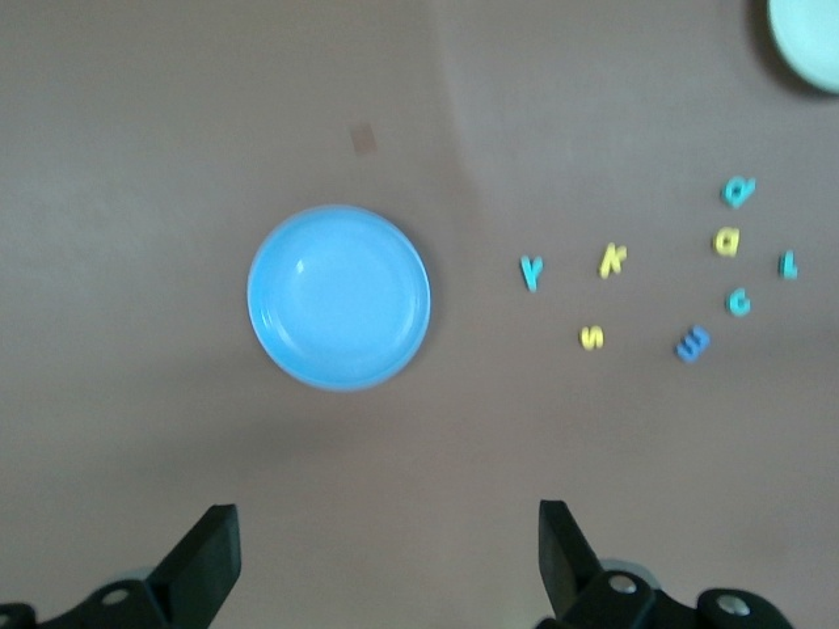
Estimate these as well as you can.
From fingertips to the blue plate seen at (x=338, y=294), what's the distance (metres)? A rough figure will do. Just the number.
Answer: 0.42
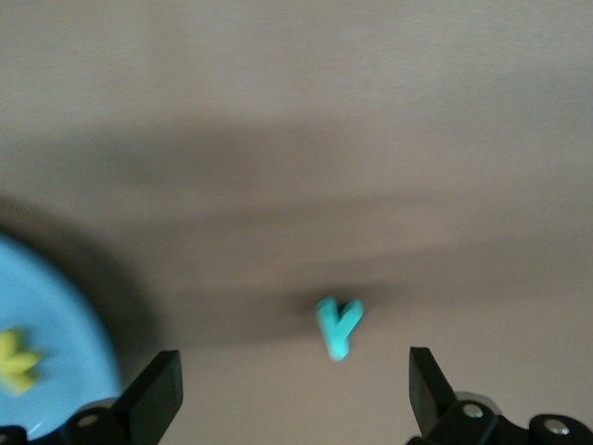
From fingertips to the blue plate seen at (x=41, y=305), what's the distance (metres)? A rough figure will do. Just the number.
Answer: 0.14
